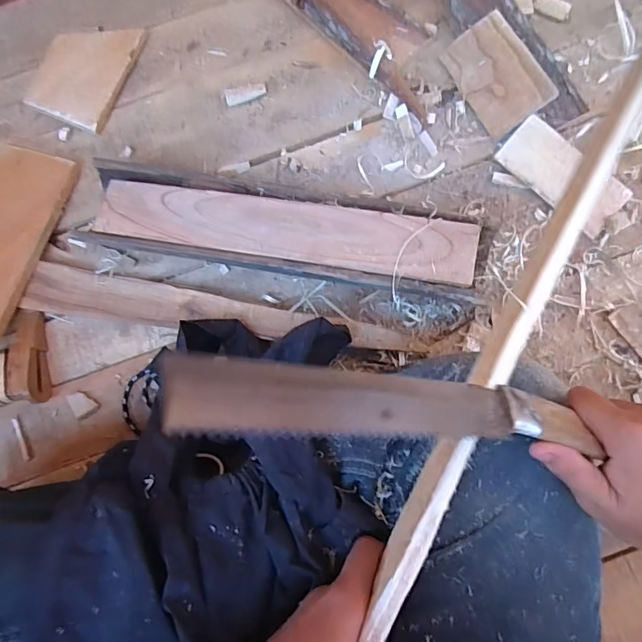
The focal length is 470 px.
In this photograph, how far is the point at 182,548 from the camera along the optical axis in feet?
1.006

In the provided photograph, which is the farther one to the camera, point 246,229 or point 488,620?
point 246,229

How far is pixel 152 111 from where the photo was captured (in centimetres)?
56.2

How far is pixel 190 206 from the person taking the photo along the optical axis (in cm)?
48.4

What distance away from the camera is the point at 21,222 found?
51.5 cm

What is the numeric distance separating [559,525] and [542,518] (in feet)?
0.043

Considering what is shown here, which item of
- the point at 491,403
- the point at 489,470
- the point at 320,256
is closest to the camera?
the point at 491,403

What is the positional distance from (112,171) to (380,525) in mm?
435

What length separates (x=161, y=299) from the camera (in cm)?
50.3

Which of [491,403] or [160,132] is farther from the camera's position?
[160,132]

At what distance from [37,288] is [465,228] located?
1.506 ft

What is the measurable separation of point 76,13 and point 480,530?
71.2 cm

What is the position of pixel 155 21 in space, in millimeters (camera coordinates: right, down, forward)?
(-204, -368, 579)

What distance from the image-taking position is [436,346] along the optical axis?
48.9 cm

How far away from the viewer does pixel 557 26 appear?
555mm

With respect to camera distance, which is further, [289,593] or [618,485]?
[289,593]

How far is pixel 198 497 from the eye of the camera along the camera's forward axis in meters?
0.330

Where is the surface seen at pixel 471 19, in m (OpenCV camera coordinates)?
(0.173, -0.348, 0.543)

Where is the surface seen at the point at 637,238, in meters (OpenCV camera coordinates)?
(0.343, -0.089, 0.509)

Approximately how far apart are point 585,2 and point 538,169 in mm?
235

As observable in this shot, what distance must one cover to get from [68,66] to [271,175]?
0.896 ft

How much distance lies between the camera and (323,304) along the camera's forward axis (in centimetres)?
51.1

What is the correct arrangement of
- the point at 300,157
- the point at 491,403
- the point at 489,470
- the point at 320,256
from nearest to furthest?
1. the point at 491,403
2. the point at 489,470
3. the point at 320,256
4. the point at 300,157
